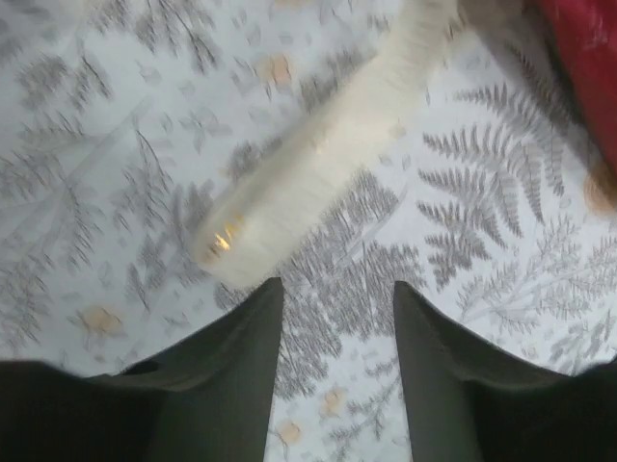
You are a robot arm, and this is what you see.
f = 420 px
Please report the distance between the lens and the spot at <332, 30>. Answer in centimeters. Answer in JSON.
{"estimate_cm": 20.5}
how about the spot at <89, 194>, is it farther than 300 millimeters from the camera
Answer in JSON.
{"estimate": false}
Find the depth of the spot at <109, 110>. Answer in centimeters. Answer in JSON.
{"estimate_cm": 19.1}
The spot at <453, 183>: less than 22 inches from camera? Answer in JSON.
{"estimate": true}
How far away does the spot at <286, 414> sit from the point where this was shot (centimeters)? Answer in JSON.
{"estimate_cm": 23.3}
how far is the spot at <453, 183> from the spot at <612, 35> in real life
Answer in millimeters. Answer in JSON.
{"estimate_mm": 101}
